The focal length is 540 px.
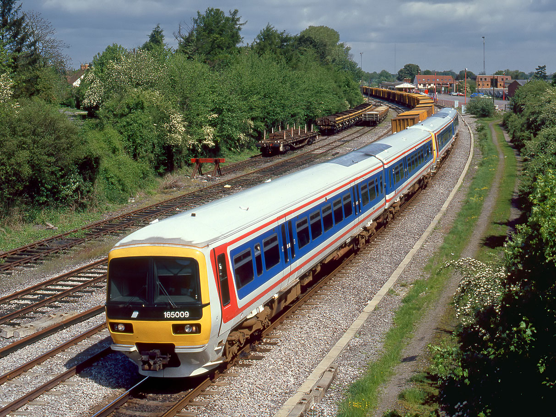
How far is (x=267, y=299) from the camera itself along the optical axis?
10.9m

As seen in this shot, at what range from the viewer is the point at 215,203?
11.4 meters

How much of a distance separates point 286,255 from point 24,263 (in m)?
9.90

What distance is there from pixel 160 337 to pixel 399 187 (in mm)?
14740

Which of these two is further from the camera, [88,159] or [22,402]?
[88,159]

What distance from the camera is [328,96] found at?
191ft

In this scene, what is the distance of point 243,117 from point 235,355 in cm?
2895

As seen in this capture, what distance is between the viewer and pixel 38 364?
1023cm

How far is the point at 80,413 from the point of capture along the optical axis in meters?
8.40

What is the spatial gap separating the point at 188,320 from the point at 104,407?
194 cm

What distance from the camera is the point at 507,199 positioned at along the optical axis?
25386mm

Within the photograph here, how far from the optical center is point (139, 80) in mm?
32878

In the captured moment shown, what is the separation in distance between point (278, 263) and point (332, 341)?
2006 mm

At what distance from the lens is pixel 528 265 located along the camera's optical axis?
251 inches

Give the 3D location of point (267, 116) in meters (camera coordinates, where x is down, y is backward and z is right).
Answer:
(-7.64, -45.00, -0.88)

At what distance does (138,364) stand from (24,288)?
740 cm

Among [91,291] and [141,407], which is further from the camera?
[91,291]

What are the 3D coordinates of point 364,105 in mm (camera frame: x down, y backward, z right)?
(-12330, -64558, 10356)

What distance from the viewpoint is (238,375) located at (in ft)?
32.0

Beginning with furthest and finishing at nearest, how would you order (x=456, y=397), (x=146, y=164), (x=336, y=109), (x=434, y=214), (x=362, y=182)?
1. (x=336, y=109)
2. (x=146, y=164)
3. (x=434, y=214)
4. (x=362, y=182)
5. (x=456, y=397)

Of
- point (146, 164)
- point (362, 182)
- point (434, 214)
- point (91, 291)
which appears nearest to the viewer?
point (91, 291)

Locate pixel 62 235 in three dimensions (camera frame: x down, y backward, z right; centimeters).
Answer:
(101, -1985, -793)
